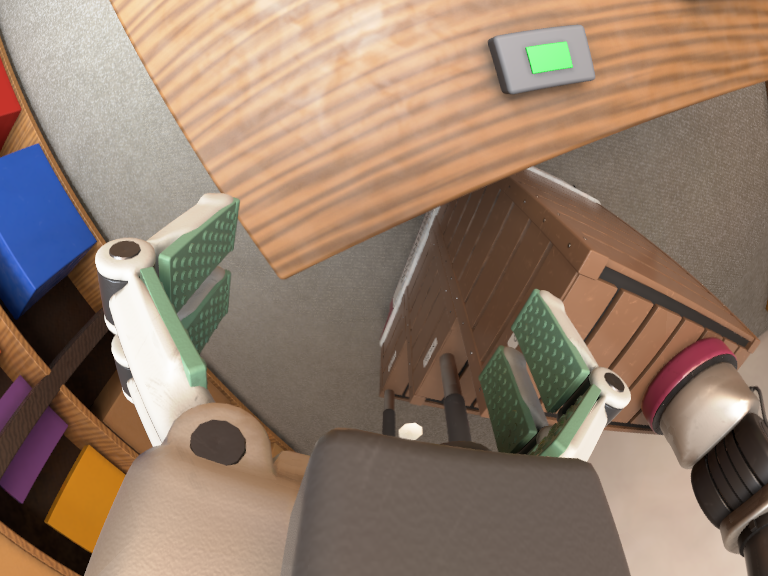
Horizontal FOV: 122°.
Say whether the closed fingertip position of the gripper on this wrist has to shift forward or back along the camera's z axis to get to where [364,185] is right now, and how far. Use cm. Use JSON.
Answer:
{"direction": "forward", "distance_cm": 23.6}

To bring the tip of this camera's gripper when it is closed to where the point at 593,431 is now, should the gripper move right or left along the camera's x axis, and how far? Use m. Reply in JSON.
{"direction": "right", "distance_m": 0.057}

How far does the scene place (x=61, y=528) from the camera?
2.238 ft

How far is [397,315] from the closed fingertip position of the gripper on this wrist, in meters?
1.046

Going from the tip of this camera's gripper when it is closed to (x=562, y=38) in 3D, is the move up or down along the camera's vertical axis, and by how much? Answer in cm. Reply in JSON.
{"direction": "up", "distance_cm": 24.2}

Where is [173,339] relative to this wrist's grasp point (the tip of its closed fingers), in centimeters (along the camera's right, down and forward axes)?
(-3.5, 0.5, -7.8)

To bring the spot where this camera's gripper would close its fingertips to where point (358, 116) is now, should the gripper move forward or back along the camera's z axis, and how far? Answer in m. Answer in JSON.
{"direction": "forward", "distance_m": 0.198}

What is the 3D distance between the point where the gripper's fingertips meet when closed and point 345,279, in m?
1.207

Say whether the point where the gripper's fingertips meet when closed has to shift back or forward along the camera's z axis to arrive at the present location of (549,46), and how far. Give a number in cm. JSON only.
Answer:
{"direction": "forward", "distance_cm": 12.3}

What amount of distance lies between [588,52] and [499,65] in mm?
96

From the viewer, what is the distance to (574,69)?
27.0 cm

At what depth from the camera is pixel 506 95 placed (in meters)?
0.316

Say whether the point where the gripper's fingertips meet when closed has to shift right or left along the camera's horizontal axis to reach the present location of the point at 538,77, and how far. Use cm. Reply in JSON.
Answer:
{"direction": "right", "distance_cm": 14.9}

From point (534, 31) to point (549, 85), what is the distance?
55 mm

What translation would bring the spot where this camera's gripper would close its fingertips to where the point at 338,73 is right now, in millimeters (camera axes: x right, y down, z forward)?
(-42, -216, 175)

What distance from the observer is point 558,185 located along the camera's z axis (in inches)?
35.37

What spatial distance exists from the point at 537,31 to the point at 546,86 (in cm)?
5.6

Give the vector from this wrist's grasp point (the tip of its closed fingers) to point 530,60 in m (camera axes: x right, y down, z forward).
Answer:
(0.139, -0.215, 0.133)

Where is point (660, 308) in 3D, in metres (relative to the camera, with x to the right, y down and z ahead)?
(0.344, 0.025, 0.356)

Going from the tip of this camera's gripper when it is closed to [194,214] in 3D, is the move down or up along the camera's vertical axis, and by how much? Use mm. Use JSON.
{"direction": "up", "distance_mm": 26}
